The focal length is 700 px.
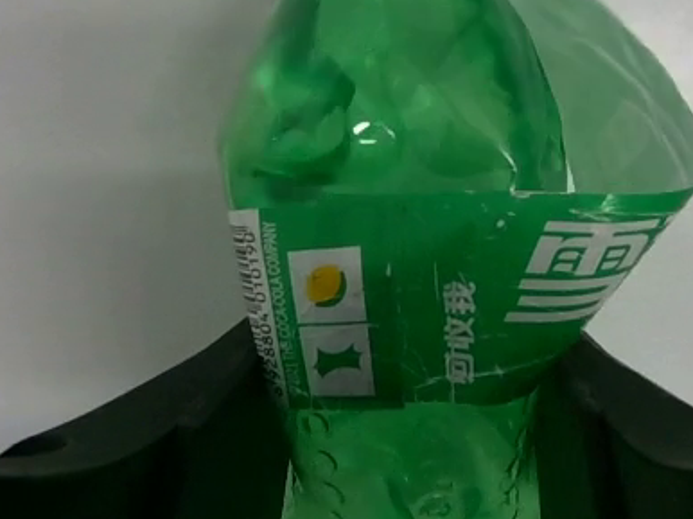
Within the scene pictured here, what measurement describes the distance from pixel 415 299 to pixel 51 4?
0.109 metres

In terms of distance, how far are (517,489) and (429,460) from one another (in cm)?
1.8

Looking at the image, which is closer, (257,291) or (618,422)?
(618,422)

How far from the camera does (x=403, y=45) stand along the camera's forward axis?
8.9 cm

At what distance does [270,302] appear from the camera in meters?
0.098

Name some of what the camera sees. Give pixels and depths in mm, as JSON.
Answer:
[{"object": "green bottle", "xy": [403, 248], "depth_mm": 88}]

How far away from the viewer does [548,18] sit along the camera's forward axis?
0.147 meters

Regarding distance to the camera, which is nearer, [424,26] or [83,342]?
[424,26]

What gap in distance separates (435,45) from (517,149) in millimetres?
17

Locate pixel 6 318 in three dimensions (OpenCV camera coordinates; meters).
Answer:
(-0.075, 0.013, 0.168)

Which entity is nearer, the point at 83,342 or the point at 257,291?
the point at 257,291

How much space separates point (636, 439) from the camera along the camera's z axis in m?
0.071

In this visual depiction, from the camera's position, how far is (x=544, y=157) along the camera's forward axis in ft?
0.300

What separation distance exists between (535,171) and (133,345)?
0.112 metres

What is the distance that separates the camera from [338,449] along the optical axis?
4.12 inches

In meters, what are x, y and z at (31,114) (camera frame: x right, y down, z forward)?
(-0.066, -0.031, 0.157)

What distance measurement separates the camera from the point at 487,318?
9.2cm

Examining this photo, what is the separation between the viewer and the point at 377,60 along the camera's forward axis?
3.50 inches
